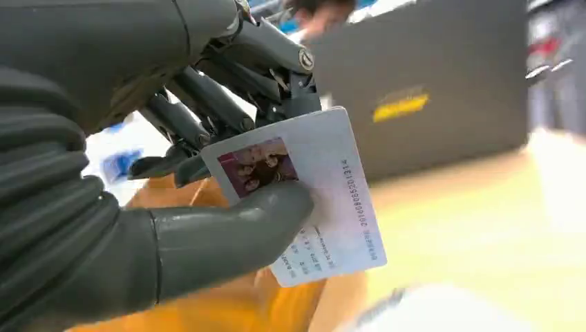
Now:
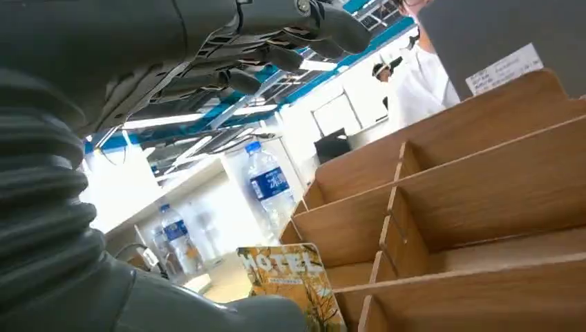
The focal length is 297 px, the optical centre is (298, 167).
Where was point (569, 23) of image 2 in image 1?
[344, 88]
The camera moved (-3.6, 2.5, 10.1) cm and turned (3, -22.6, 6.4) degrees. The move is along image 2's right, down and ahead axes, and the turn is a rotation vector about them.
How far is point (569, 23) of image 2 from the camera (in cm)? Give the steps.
In image 1: (344, 88)
Lens distortion: small
With the camera's turn undone = (344, 88) rotated by (-3, 22.6, -6.4) degrees = (467, 82)
Parallax in x = 467 - 569 = -102 px
Pixels from centre = 467 - 298 = 169 px
Depth = (focal length × move right - pixels from centre × move ahead) / parallax = (297 × (-3.6) - 169 × 10.1) / (-102) = (-1069.2 - 1706.9) / (-102) = -2776.1 / (-102) = 27.2 cm
